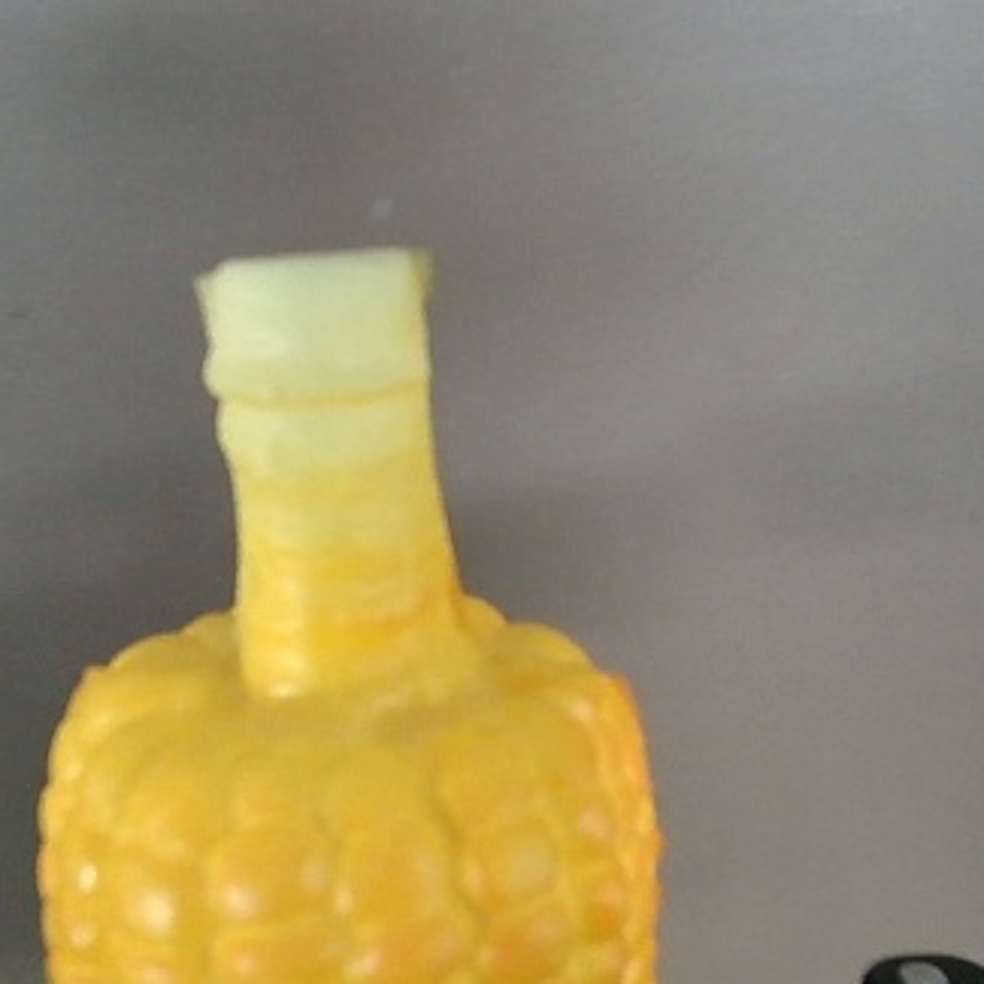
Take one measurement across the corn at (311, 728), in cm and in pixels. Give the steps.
True size ≈ 5.2 cm
Edges: (59, 728), (640, 728)
Size in pixels = 640 - 59 = 581 px
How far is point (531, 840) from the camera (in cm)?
9.0
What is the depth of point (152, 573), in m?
0.268
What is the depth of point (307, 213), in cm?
23.1
